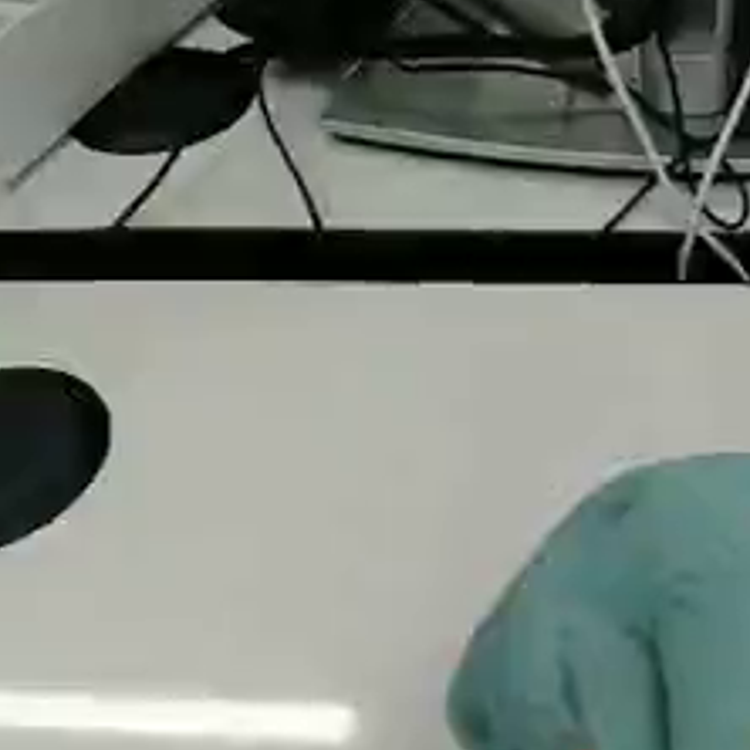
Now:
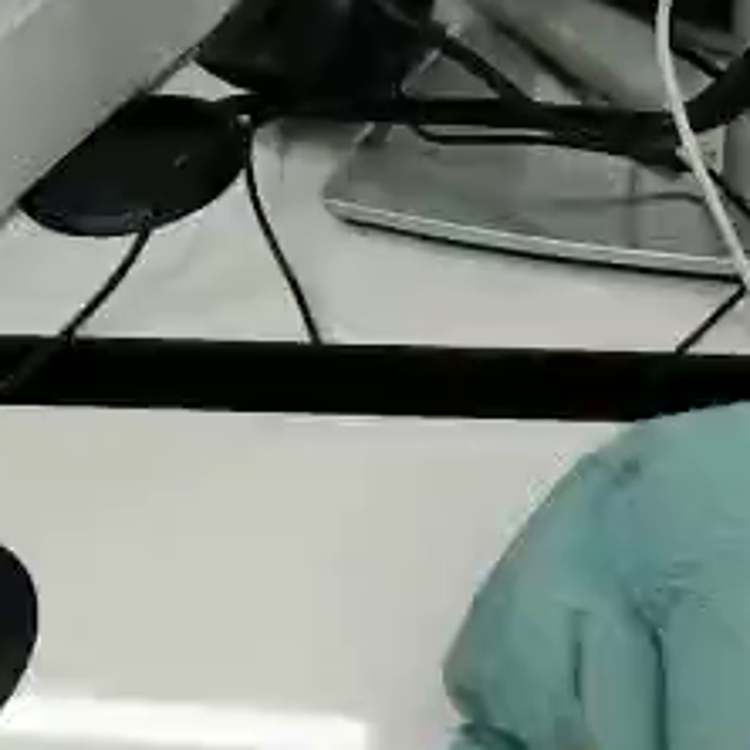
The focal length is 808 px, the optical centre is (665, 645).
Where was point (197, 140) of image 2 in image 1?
[214, 80]
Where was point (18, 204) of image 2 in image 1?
[70, 132]
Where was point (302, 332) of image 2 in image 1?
[308, 220]
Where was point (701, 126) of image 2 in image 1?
[616, 50]
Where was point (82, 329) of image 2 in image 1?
[130, 221]
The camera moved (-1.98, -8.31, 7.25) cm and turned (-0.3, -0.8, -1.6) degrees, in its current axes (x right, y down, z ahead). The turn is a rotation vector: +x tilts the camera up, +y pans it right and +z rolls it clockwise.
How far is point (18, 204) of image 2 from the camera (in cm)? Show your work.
In image 1: (70, 132)
Lens distortion: too large to triangulate
Depth by eye ≈ 31.0 cm
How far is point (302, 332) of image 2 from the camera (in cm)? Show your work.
In image 1: (308, 220)
Lens distortion: small
Without the rotation = (308, 220) rotated by (0.3, 0.8, 1.6) degrees = (332, 208)
Disparity in y = 208 - 332 = -124 px
Pixels from centre = 208 - 645 = -437 px
Depth = (focal length · move down - pixels from centre · move ahead) / disparity = (808 · (-8.31) - (-437) · 7.25) / (-124) = (-6714.48 - (-3168.25)) / (-124) = -3546.23 / (-124) = 28.6 cm
